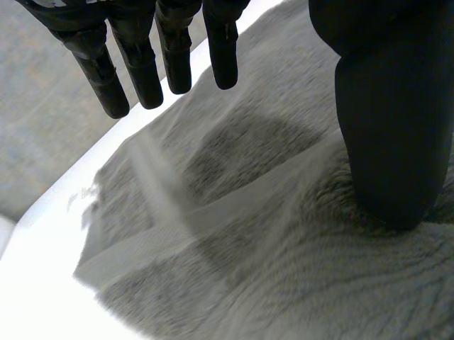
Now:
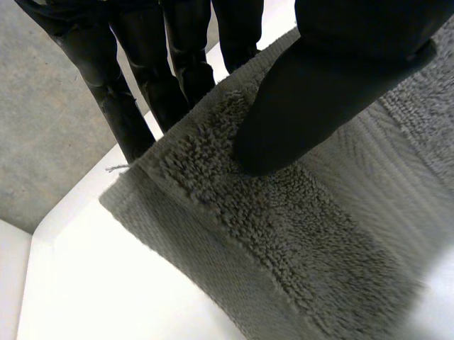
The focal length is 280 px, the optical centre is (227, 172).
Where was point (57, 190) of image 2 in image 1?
[46, 177]
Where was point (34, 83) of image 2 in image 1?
[17, 58]
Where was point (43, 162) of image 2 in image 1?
[30, 146]
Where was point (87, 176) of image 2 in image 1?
[77, 163]
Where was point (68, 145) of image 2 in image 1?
[57, 129]
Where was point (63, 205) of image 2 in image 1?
[49, 194]
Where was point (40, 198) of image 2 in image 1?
[27, 185]
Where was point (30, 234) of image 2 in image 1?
[15, 223]
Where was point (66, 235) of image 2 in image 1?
[40, 228]
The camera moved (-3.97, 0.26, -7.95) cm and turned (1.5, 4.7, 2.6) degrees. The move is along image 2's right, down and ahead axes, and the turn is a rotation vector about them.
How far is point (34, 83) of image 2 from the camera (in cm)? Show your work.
In image 1: (17, 58)
Lens distortion: small
Corrected for the turn = (17, 58) rotated by (-1.5, -4.7, -2.6) degrees = (-24, 70)
Parallax in x = -24 - 34 = -58 px
Pixels from centre = -24 - 227 = -251 px
Depth = (focal length * move right - pixels from centre * move ahead) / parallax = (280 * (-3.97) - (-251) * (-7.95)) / (-58) = (-1111.6 - 1995.45) / (-58) = -3107.05 / (-58) = 53.6 cm
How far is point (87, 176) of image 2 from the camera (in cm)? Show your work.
In image 1: (77, 163)
Lens distortion: small
Corrected for the turn = (77, 163) rotated by (-1.5, -4.7, -2.6) degrees = (46, 178)
Parallax in x = 46 - 87 = -41 px
Pixels from centre = 46 - 227 = -181 px
Depth = (focal length * move right - pixels from centre * move ahead) / parallax = (280 * (-3.97) - (-181) * (-7.95)) / (-41) = (-1111.6 - 1438.95) / (-41) = -2550.55 / (-41) = 62.2 cm
